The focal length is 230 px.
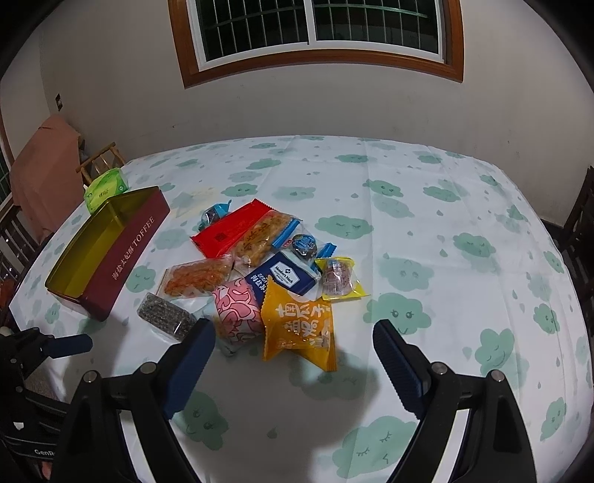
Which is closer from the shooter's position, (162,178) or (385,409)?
(385,409)

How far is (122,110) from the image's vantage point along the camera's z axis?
1116 millimetres

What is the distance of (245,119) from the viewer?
1.110m

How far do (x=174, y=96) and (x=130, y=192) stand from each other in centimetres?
120.8

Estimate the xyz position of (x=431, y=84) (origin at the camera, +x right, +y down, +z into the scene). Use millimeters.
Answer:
(679, -841, 716)

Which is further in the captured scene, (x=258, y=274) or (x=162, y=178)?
(x=162, y=178)

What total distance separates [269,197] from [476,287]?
31.0cm

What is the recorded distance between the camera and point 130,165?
2.150ft

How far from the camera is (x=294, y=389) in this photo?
0.520 feet

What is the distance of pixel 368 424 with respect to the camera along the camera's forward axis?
13.1 cm

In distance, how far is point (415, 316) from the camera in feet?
0.612

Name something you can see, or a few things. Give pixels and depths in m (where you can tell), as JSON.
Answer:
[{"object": "blue box", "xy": [283, 275], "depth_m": 0.216}, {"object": "pink cloth", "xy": [48, 164]}, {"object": "yellow pack", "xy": [297, 329], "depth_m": 0.165}, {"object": "small wooden stool", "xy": [100, 159]}]

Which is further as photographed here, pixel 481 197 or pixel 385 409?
pixel 481 197

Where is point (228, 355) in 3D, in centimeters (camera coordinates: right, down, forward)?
(-5.5, 8.6, 18.1)

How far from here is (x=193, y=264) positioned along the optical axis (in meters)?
0.236

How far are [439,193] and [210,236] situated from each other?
36.2 cm

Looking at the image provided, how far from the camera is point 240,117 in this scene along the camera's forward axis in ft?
3.611

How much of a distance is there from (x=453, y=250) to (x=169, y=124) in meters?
1.658
